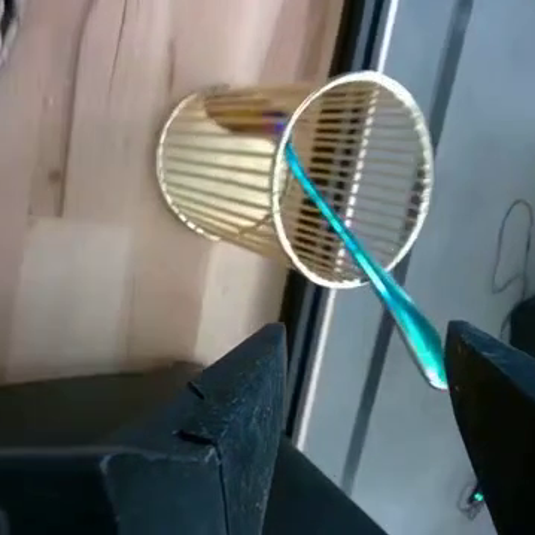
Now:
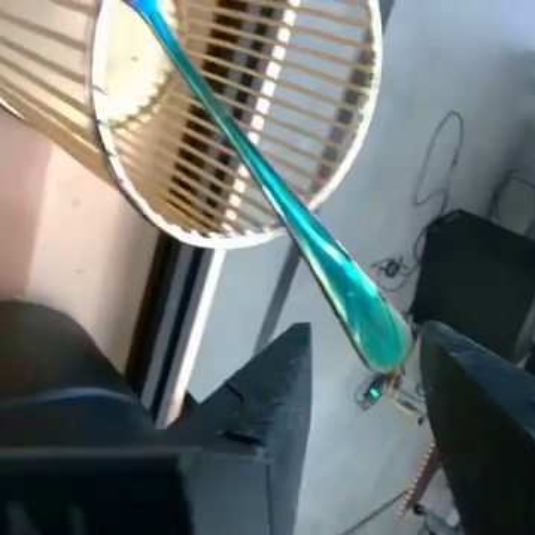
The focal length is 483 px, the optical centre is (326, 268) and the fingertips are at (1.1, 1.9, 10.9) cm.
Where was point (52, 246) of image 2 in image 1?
[210, 323]
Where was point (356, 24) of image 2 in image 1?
[411, 141]
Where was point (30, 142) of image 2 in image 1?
[201, 249]
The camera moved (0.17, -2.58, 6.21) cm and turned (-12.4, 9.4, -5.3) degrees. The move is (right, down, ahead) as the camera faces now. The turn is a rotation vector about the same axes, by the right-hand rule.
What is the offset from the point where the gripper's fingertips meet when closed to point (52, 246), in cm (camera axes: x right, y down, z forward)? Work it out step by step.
Match in image 1: (210, 323)
Lens distortion: small
Corrected for the turn = (210, 323) rotated by (12.4, -9.4, 5.3) degrees = (122, 203)
Parallax in x = 122 - 52 = 70 px
Pixels from centre = 122 - 326 = -204 px
Depth = (focal length * move right - pixels from centre * move ahead) / parallax = (483 * 0.17 - (-204) * 6.21) / 70 = (82.11 - (-1266.84)) / 70 = 1348.95 / 70 = 19.3 cm
Right of the camera: about -11.1 cm
Down from the camera: about -0.9 cm
From the fingertips = (right, down, depth) - fingertips = (-11.1, -0.9, 19.3) - (1.1, 1.9, 10.9) = (-12.2, -2.8, 8.4) cm
Between the fingers? no
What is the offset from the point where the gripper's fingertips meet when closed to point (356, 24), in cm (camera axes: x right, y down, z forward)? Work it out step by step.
Match in image 1: (411, 141)
Lens distortion: small, but the parallax is too slight for a reliable depth
Estimated depth: about 13.1 cm
Right of the camera = (x - centre x) * depth / focal length = (356 - 326) * 13.1 / 483 = 0.8 cm
Down from the camera = (y - centre y) * depth / focal length = (24 - 268) * 13.1 / 483 = -6.6 cm
From the fingertips = (right, down, depth) - fingertips = (0.8, -6.6, 13.1) - (1.1, 1.9, 10.9) = (-0.3, -8.5, 2.2) cm
Between the fingers? no
